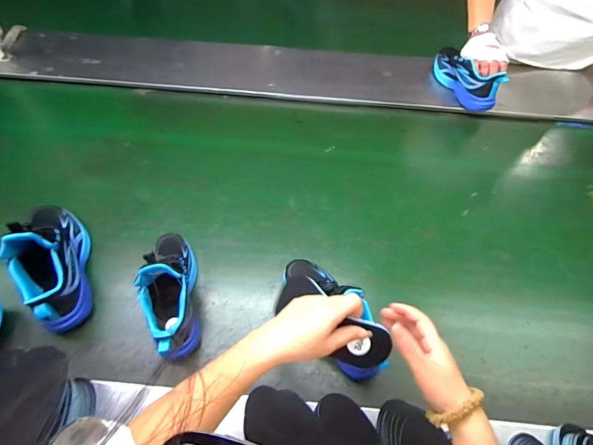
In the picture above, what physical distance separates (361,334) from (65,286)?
1.711 feet

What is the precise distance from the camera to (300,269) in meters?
0.701

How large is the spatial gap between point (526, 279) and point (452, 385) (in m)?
0.504

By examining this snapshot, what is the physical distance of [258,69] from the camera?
120.3 cm

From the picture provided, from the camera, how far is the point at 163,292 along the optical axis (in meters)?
0.668

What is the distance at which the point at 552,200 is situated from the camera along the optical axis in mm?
896

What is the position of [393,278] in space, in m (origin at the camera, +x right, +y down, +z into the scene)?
(0.200, 0.115, 0.753)

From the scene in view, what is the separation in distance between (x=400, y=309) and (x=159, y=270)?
0.398 m

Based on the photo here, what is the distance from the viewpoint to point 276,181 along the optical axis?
87.7cm

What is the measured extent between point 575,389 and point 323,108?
824 mm

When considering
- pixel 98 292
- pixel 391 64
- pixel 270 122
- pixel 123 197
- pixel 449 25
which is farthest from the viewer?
pixel 449 25

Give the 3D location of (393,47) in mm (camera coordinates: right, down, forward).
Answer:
(630, -1136, 2369)

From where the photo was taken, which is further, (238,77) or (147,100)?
(238,77)

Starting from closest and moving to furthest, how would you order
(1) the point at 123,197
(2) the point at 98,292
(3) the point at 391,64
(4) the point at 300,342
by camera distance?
(4) the point at 300,342 → (2) the point at 98,292 → (1) the point at 123,197 → (3) the point at 391,64

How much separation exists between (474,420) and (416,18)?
261.8cm

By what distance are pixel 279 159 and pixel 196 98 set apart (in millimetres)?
339

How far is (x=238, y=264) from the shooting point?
765 millimetres

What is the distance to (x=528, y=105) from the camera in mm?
1184

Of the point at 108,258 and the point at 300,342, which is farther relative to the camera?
the point at 108,258

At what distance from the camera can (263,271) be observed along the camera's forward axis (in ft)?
2.486

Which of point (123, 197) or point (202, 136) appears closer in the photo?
point (123, 197)

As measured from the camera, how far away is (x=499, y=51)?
38.02 inches

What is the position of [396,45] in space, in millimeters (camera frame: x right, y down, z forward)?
(653, -1152, 2368)
